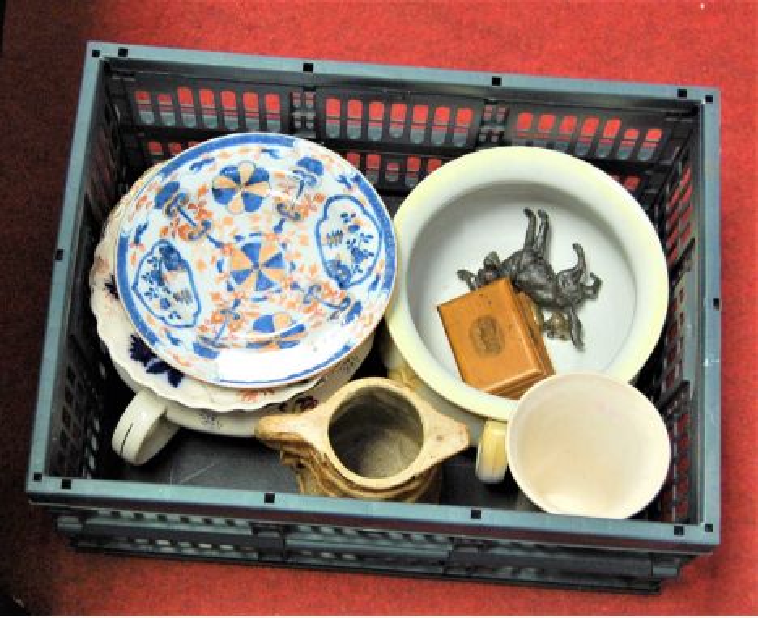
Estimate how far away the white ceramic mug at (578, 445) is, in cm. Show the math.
Edge pixels: (504, 445), (671, 445)
Real size ≈ 10.6 cm
Size in pixels = 671 - 504 = 167 px
Focal length ≈ 1220 px
Depth = focal length · real size / size in pixels = 1220 · 10.6 / 167 = 77.4 cm
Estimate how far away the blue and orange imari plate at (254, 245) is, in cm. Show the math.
Edge pixels: (114, 259), (396, 259)
Real size ≈ 19.7 cm
Size in pixels = 396 - 114 = 282 px
Depth = focal length · real size / size in pixels = 1220 · 19.7 / 282 = 85.2 cm
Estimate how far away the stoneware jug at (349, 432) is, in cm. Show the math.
Edge pixels: (255, 433), (469, 442)
Real size ≈ 13.6 cm
Size in pixels = √((469 - 255)² + (442 - 433)²) = 214 px
Depth = focal length · real size / size in pixels = 1220 · 13.6 / 214 = 77.5 cm
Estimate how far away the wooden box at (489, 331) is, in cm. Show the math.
Edge pixels: (477, 288), (516, 399)
Real size ≈ 7.9 cm
Size in pixels = √((516 - 477)² + (399 - 288)²) = 118 px
Depth = focal length · real size / size in pixels = 1220 · 7.9 / 118 = 81.7 cm
